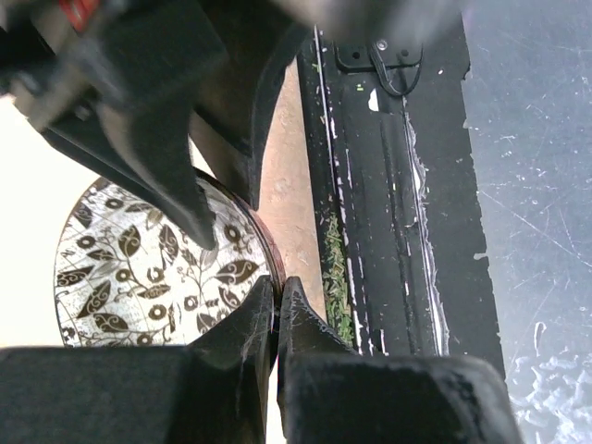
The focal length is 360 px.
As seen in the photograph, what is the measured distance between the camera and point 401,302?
274 mm

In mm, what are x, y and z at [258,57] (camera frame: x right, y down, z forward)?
(-12, -47, 101)

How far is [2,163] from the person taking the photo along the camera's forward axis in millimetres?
261

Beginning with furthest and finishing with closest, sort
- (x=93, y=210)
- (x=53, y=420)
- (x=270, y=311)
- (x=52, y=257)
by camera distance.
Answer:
(x=52, y=257)
(x=93, y=210)
(x=270, y=311)
(x=53, y=420)

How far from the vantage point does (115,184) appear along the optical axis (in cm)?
15.8

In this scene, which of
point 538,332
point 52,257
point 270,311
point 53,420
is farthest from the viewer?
point 538,332

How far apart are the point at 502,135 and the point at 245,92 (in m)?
0.26

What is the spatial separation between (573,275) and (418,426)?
1.092 feet

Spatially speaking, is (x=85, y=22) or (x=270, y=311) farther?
(x=270, y=311)

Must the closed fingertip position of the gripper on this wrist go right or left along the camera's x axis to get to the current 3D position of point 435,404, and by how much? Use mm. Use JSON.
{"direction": "right", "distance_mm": 20}

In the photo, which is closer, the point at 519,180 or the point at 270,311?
the point at 270,311

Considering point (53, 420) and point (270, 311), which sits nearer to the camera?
point (53, 420)

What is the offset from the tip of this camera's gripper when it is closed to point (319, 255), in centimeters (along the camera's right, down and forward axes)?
(2.3, -0.1, 12.9)

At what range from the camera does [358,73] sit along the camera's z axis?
29.3 cm

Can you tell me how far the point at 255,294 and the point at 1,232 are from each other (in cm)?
24.2

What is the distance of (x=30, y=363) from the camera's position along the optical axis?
3.3 cm

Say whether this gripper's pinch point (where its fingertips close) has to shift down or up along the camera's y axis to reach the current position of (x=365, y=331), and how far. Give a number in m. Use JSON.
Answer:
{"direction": "down", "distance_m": 0.055}

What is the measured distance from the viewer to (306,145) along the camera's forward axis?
11.26 inches

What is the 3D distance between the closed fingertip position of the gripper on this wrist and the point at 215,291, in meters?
0.06

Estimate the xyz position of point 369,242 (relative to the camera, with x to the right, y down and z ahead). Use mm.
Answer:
(53, 14, 278)

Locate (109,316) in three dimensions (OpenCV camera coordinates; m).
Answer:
(-0.098, 0.047, 0.182)

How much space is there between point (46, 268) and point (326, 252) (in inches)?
8.04

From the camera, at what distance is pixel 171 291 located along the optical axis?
0.640 feet

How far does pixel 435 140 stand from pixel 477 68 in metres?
0.08

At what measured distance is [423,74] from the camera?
29.3 centimetres

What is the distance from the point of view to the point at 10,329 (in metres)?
0.25
